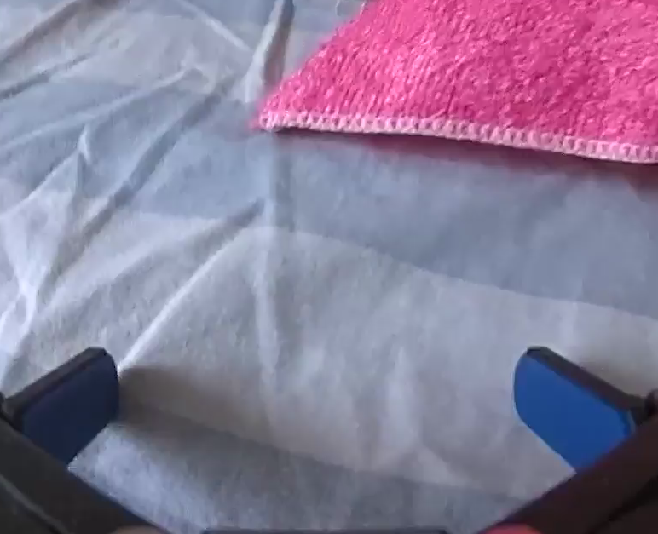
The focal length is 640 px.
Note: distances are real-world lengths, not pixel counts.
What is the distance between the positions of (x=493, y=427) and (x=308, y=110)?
115mm

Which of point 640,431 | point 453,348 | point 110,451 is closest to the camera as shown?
point 640,431

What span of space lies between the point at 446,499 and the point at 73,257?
0.12 metres

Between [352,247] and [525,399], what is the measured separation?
6.8 cm

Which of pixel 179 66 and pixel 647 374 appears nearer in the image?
pixel 647 374

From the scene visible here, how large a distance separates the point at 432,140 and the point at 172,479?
5.39 inches

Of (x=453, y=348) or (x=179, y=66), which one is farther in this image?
(x=179, y=66)

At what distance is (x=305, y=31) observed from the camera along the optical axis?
9.98 inches

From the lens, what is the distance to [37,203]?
0.608 ft

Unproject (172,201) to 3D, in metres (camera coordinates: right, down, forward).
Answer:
(-0.047, -0.019, 0.188)

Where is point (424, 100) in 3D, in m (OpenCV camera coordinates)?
(0.029, -0.050, 0.186)

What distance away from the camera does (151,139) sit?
20.7cm

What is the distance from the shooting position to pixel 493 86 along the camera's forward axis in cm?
18.2

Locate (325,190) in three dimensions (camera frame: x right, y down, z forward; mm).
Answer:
(-1, -23, 193)

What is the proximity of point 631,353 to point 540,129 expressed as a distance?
0.07 metres

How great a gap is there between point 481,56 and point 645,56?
5.4cm

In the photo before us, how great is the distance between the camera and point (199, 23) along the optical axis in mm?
258

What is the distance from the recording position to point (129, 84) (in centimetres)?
22.8

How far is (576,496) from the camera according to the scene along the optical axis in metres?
0.07

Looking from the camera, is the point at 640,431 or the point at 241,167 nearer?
the point at 640,431

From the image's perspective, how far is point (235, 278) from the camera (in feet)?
0.56

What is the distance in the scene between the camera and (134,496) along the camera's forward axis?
130 millimetres

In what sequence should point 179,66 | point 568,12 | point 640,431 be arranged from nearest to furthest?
point 640,431
point 568,12
point 179,66
